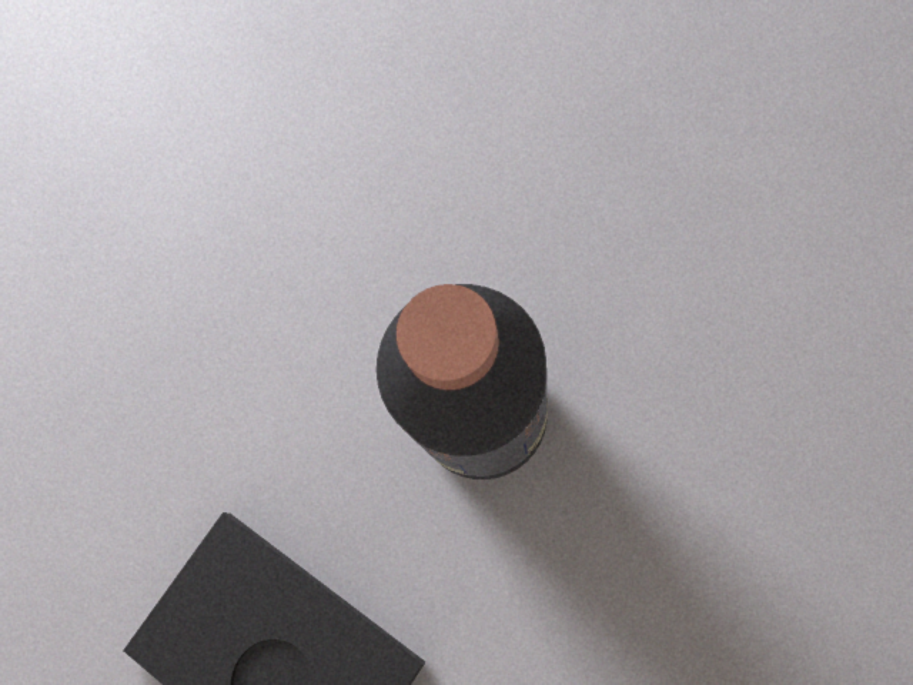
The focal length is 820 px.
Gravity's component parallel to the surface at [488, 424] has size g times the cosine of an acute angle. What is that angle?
32 degrees.
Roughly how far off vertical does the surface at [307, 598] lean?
90 degrees.
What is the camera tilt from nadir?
17 degrees.
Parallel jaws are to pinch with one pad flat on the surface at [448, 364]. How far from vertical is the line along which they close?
0 degrees.
